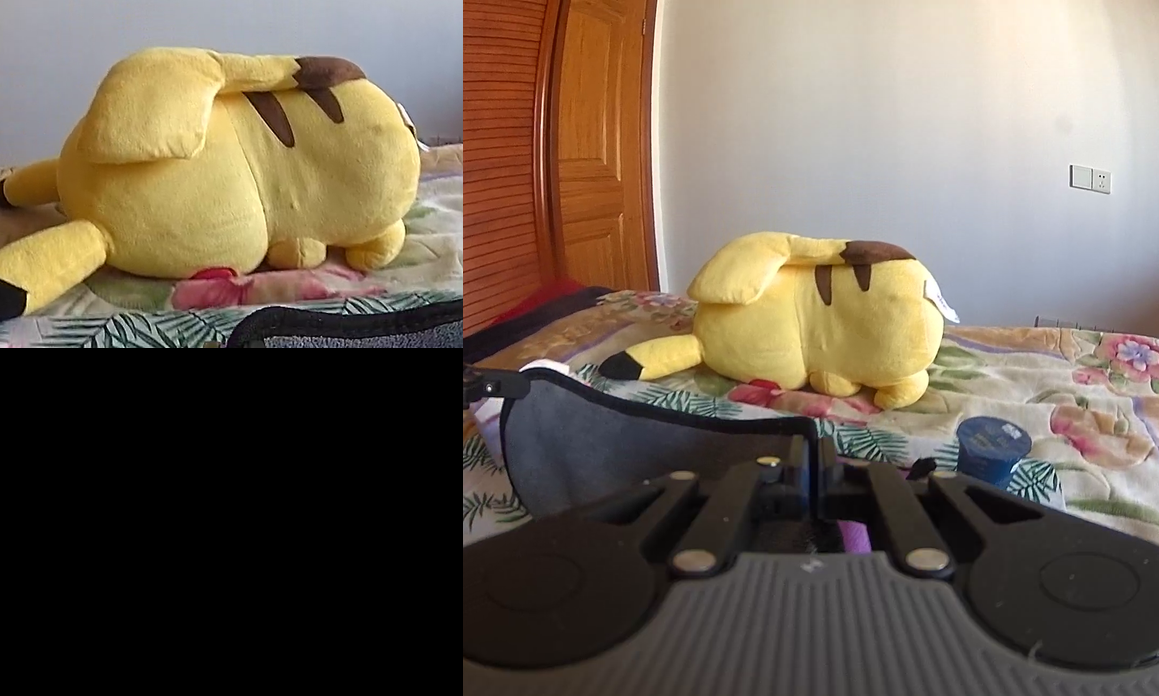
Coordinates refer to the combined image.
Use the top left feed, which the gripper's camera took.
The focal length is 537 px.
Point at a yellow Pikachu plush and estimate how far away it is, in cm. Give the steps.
Pixel: (248, 178)
Edges: (154, 47), (186, 279)
Size in the image = sqrt((186 - 154)**2 + (279 - 47)**2) = 234 px
Real size ~ 22.1 cm
Depth = focal length * real size / size in the image = 537 * 22.1 / 234 = 50.7 cm
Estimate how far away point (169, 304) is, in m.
0.467
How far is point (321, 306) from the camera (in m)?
0.430
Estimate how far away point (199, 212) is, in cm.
47.9
